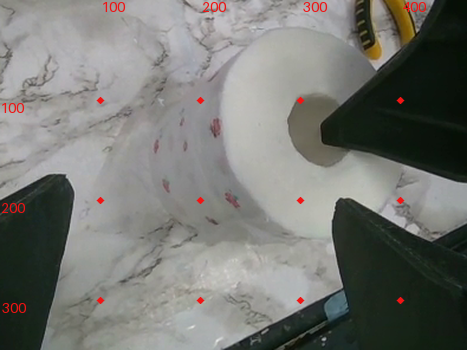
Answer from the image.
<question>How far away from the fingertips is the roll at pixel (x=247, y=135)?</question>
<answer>7.2 centimetres</answer>
